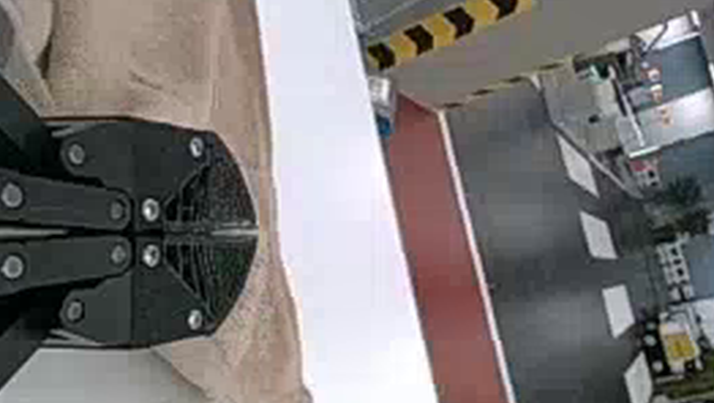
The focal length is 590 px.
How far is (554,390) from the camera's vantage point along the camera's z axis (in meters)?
3.766

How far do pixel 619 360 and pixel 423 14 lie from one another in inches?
203.27

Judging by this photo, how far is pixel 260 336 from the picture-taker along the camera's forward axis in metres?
0.437

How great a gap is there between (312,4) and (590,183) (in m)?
8.149

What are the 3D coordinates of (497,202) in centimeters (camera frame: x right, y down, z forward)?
(94.4, 0.9, 388.3)

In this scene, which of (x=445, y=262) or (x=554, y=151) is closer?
(x=445, y=262)

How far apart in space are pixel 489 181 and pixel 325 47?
3.341m

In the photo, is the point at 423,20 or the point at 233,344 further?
the point at 423,20

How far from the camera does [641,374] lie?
7080 millimetres

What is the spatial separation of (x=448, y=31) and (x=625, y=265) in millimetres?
7505

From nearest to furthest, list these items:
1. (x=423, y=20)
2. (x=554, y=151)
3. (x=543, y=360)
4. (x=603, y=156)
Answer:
(x=423, y=20) < (x=543, y=360) < (x=554, y=151) < (x=603, y=156)

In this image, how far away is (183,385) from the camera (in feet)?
1.315

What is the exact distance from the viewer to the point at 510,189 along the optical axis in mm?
4305

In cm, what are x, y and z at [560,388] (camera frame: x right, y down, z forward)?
(140.0, 129.3, 387.5)

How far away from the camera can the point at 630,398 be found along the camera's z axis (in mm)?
5992

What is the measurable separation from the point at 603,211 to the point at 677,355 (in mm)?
2314

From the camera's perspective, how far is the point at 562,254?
5216 mm

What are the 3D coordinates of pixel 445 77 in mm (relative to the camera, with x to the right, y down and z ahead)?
(435, -599, 2863)

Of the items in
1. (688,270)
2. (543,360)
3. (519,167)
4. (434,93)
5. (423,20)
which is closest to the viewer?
(423,20)

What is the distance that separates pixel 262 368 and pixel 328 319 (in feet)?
0.371

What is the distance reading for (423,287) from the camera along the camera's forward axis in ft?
8.462

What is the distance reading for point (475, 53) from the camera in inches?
105.16
